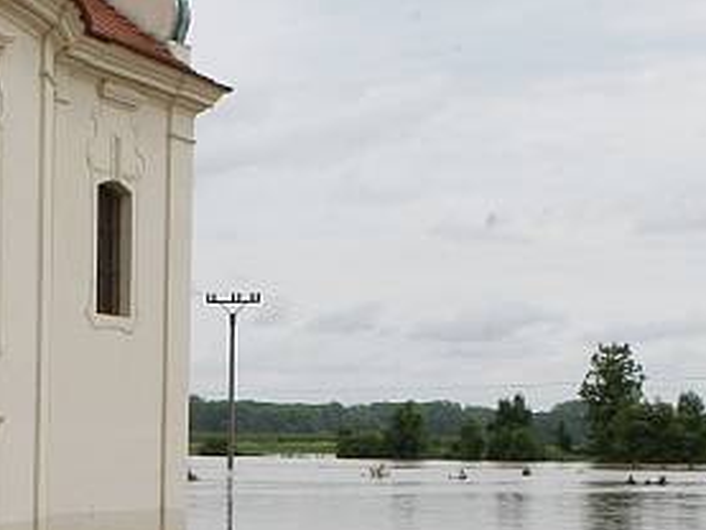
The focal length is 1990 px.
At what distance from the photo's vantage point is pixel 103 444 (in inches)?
981

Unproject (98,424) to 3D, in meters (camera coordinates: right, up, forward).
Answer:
(-3.20, -2.01, 24.89)

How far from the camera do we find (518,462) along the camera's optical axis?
77587 mm

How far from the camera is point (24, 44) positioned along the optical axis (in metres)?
21.1

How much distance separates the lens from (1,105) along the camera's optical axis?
67.4 feet

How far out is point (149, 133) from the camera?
26856 mm

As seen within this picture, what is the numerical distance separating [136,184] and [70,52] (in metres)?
3.03

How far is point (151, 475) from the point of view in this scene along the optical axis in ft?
86.0

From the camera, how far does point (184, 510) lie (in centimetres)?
2597

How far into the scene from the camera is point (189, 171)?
28.2 m

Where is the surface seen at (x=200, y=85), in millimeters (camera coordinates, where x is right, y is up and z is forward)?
(-2138, 2517, 27778)

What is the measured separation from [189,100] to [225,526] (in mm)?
7516

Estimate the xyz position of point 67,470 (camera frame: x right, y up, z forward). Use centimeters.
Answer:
(-343, -247, 2377)

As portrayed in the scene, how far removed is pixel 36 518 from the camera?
21309mm
